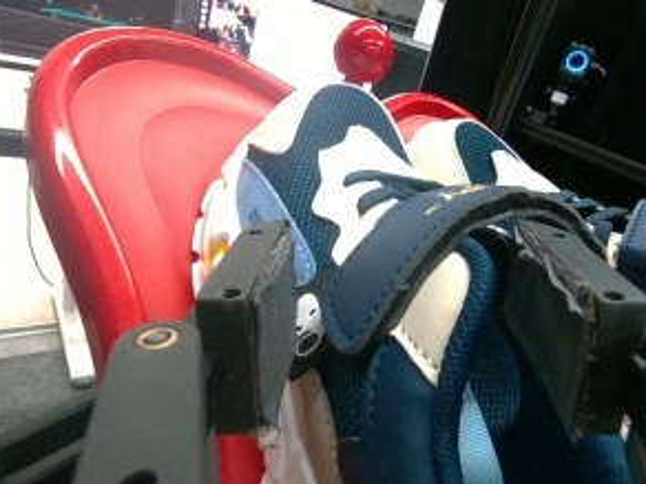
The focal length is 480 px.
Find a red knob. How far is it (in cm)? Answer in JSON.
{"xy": [363, 51], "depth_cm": 24.8}
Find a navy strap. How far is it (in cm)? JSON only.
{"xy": [423, 242], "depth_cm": 8.9}
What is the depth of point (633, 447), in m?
0.072
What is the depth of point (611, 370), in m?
0.075
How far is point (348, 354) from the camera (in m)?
0.092
